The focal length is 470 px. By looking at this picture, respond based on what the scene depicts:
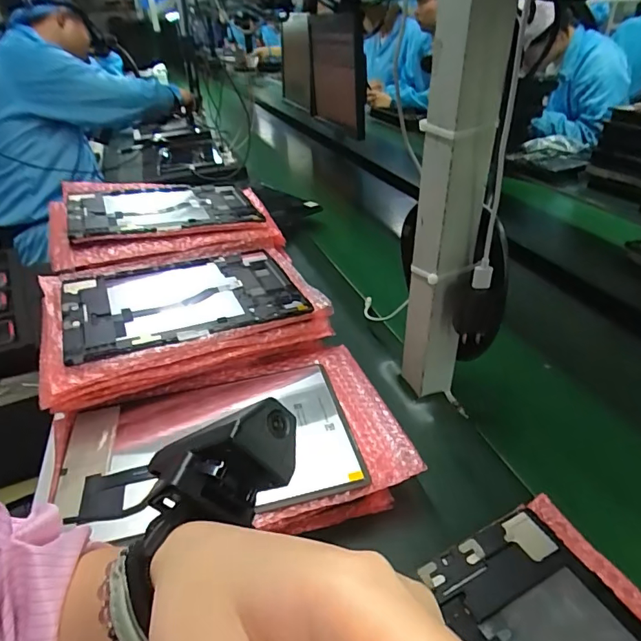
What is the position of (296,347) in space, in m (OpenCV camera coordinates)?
(-0.027, 0.029, 0.514)

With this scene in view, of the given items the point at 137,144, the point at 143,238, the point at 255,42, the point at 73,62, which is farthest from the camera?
the point at 255,42

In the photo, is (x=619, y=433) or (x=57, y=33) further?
(x=57, y=33)

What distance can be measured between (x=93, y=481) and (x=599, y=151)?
118.8cm

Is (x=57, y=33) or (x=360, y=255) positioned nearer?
(x=360, y=255)

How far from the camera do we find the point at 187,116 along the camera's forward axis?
1.50 metres

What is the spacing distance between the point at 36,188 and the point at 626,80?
5.689 feet

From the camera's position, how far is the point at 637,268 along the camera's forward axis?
76.9cm

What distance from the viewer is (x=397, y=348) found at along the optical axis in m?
0.56

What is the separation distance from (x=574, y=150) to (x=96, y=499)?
1.44m

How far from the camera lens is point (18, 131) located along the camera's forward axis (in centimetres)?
117.7

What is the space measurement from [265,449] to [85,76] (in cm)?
131.7

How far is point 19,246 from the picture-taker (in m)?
1.29

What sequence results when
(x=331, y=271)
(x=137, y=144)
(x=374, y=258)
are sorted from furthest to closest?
(x=137, y=144), (x=374, y=258), (x=331, y=271)

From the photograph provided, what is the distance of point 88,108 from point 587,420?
1.29 meters

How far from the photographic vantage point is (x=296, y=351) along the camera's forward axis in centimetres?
51.8

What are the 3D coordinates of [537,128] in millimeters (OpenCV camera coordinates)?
(718, -633, 1547)

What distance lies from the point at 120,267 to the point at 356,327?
0.983ft

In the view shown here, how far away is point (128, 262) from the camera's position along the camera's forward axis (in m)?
0.57

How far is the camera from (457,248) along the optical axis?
41.0 cm

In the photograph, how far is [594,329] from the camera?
63.1 centimetres

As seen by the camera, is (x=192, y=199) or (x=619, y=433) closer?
(x=619, y=433)

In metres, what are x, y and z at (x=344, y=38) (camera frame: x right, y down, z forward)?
(0.059, -0.703, 1.168)
